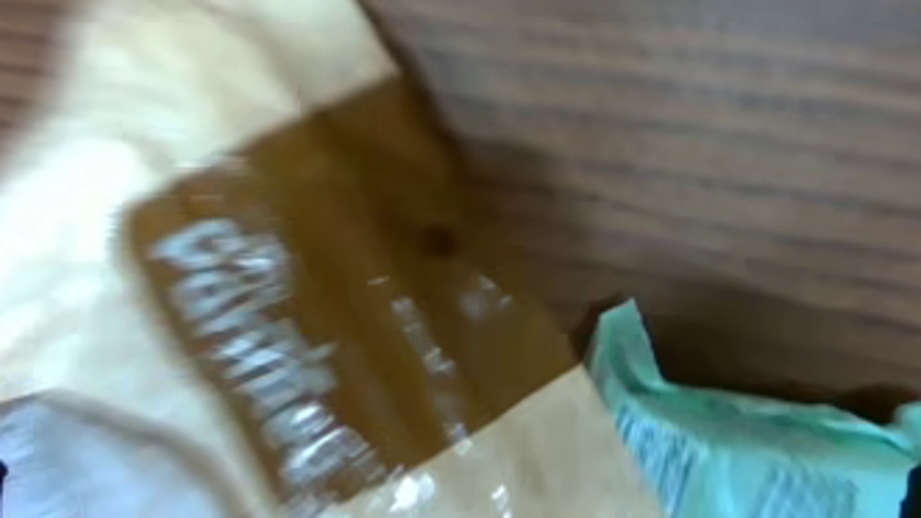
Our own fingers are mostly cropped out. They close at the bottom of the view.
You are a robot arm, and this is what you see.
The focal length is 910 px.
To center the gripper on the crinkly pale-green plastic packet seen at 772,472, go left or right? right
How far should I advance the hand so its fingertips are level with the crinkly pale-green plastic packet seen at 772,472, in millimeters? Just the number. 60
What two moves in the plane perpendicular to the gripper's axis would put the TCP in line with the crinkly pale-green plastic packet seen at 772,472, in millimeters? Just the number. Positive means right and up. [57, -53]
